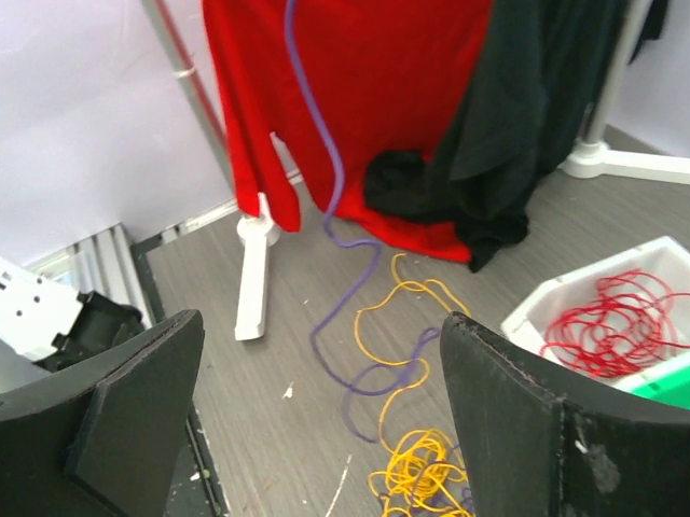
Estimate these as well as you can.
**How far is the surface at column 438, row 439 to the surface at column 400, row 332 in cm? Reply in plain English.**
A straight line from the surface at column 438, row 439 to the surface at column 400, row 332 would be 12.8 cm long.

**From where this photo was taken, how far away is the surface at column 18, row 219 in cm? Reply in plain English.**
Seen from the camera, the surface at column 18, row 219 lies at a depth of 66.2 cm.

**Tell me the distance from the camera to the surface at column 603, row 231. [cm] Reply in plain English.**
The surface at column 603, row 231 lies at roughly 59.1 cm from the camera.

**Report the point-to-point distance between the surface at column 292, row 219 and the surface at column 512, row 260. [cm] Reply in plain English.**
The segment joining the surface at column 292, row 219 and the surface at column 512, row 260 has a length of 27.5 cm.

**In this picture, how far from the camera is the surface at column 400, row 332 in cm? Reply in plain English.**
In camera coordinates, the surface at column 400, row 332 has a depth of 53.9 cm.

